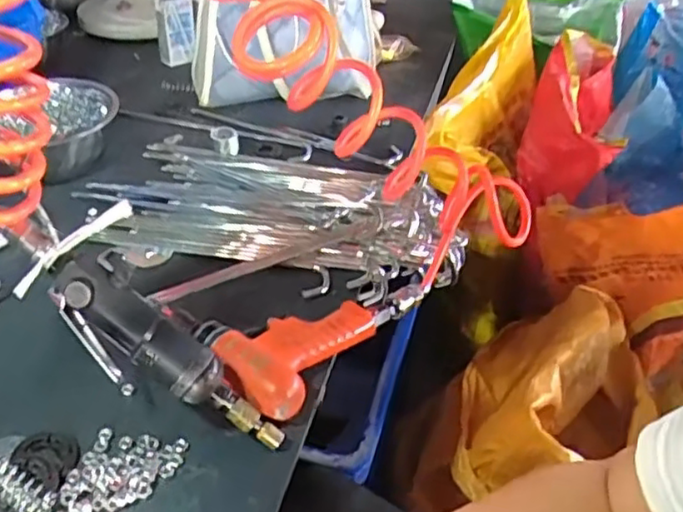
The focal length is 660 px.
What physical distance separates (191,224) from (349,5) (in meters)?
0.421

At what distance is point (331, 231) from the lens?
0.709m

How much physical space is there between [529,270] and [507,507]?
80.2cm

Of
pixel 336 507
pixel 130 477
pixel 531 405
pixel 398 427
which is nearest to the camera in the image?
pixel 130 477

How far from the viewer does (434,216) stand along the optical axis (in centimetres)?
72.7

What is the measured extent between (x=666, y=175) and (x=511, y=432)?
2.462 feet

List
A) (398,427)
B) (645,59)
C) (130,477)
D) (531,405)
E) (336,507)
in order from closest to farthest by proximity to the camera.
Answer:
1. (130,477)
2. (336,507)
3. (531,405)
4. (398,427)
5. (645,59)

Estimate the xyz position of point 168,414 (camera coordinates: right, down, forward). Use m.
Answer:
(-0.135, 0.124, 0.521)

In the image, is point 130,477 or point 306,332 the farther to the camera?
point 306,332

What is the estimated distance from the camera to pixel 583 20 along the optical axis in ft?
4.106

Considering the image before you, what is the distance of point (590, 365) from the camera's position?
3.021ft

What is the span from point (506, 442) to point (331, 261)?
26.7 cm

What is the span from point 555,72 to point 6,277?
2.778 ft

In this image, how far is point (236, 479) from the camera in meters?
0.483

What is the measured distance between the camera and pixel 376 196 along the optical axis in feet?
2.453

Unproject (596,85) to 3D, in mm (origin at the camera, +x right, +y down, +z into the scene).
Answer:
(430, -288, 1126)

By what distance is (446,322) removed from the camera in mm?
1226

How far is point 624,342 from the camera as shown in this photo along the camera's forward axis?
1057 millimetres

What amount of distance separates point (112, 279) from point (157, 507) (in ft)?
0.534

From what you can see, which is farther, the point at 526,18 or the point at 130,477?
the point at 526,18

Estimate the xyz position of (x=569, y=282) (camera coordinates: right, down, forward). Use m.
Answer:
(0.357, 0.041, 1.058)

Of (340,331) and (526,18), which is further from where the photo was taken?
(526,18)

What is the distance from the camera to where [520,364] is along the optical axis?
2.997ft
